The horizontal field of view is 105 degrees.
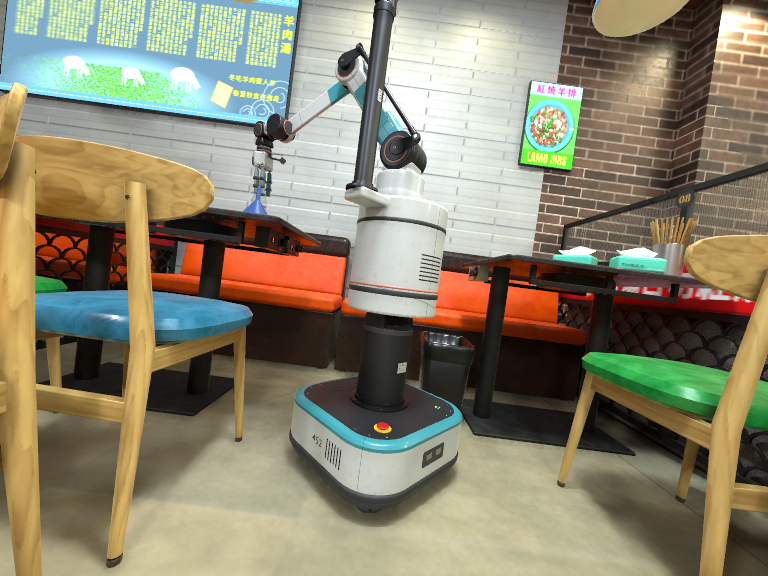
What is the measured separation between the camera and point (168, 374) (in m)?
1.40

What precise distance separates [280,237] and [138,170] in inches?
23.42

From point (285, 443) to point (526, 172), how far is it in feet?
7.61

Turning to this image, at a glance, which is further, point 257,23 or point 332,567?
point 257,23

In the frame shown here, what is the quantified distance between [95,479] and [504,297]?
149.3 centimetres

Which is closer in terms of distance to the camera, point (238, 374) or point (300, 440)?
point (300, 440)

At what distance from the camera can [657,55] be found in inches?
86.09

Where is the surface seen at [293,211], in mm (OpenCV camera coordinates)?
(-680, -575, 2207)

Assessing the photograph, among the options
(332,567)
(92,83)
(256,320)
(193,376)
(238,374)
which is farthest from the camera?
(92,83)

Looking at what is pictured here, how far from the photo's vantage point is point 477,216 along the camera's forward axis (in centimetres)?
221.2

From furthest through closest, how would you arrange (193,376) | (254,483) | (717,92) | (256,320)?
(717,92) > (256,320) > (193,376) > (254,483)

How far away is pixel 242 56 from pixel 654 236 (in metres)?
2.77

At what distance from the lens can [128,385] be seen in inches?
21.95

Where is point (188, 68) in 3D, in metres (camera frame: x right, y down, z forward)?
(-1.421, -1.595, 2.134)

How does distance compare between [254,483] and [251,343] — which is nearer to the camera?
[254,483]

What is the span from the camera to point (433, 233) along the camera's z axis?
2.811 ft

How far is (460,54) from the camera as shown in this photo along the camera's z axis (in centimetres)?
218.3

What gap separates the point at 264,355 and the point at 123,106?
2.12 metres

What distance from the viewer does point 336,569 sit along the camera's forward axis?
23.46 inches

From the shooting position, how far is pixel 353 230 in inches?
87.07

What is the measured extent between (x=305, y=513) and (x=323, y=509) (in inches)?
1.77

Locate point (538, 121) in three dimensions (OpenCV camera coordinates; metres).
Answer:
(1.136, -1.225, 2.160)

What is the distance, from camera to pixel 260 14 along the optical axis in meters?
2.13
